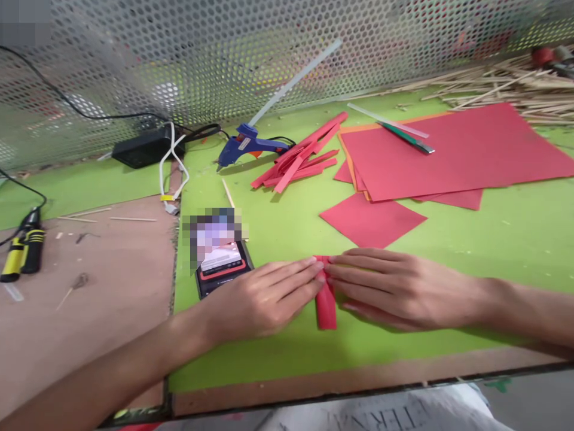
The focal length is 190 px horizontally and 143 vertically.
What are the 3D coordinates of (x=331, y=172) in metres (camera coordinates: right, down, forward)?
(0.077, -0.100, 0.331)

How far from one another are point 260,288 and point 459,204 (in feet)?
1.01

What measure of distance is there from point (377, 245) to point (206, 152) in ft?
1.33

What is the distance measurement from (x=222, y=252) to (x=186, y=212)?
124mm

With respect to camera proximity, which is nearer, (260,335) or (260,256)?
(260,335)

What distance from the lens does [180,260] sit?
0.946 feet

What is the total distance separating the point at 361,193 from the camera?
0.30 metres

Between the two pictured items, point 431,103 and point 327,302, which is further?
point 431,103

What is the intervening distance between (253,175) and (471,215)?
347 millimetres

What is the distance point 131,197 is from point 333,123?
1.503ft

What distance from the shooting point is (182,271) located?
27.6 centimetres

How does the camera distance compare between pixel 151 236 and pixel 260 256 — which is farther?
pixel 151 236

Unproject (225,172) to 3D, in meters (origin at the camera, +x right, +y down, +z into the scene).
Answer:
(-0.117, -0.108, 0.362)

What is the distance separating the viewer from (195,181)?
0.36 metres

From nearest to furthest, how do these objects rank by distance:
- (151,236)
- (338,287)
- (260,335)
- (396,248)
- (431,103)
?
1. (260,335)
2. (338,287)
3. (396,248)
4. (151,236)
5. (431,103)

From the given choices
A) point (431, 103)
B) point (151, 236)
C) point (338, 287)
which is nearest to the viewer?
point (338, 287)

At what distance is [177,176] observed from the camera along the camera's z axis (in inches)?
15.80

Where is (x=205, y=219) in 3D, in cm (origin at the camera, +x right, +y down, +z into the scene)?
(-13.3, 0.8, 31.1)

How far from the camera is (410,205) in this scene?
278mm

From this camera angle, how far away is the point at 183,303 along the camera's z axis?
249 millimetres

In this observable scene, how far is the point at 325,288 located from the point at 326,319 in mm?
42

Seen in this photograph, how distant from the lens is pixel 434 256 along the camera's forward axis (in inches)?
9.25

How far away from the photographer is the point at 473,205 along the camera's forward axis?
0.26 metres
